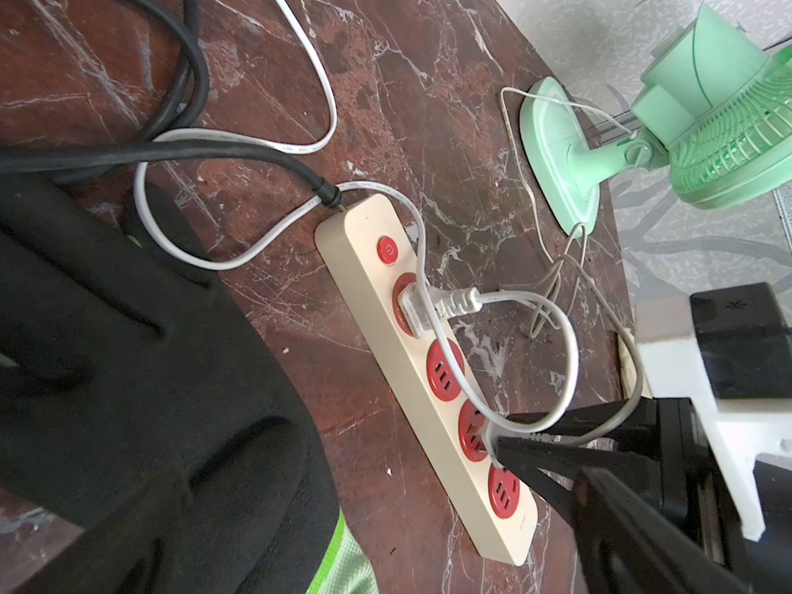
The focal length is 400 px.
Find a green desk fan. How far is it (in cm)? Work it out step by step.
Pixel: (746, 116)
Edges: (691, 24), (777, 186)
Span in the image = √((777 - 691)² + (186 - 24)²) = 183 px
True span ≈ 17.6 cm
Depth = focal length · true span / span in the image = 400 · 17.6 / 183 = 38.5 cm
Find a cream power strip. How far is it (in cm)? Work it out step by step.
Pixel: (362, 239)
Edges: (347, 210), (522, 562)
Span in the image = √((522 - 347)² + (562 - 210)²) = 393 px
True span ≈ 24.3 cm
Depth = focal length · true span / span in the image = 400 · 24.3 / 393 = 24.7 cm
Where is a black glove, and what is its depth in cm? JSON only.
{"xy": [149, 384], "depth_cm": 15.1}
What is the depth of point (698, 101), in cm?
43.7
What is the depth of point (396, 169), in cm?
31.2
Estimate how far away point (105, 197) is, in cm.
16.9
